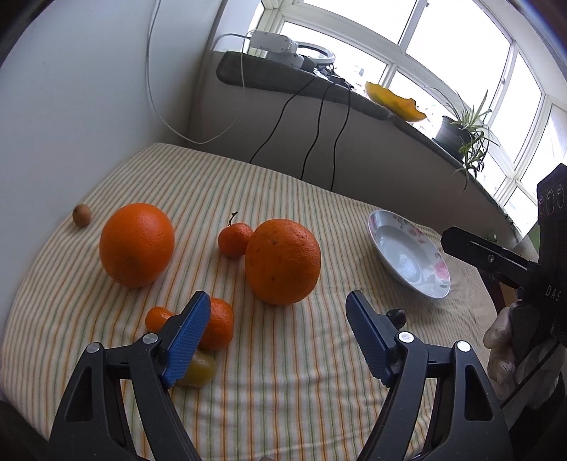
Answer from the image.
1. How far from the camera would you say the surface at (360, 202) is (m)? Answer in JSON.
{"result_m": 0.401}
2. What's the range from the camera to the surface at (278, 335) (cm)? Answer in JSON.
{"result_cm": 17.0}
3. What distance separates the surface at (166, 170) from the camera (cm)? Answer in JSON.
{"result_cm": 28.3}
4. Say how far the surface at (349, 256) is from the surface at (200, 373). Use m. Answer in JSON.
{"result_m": 0.227}
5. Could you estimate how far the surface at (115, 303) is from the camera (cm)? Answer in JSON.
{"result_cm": 13.5}
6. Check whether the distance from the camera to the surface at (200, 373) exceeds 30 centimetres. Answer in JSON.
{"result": false}
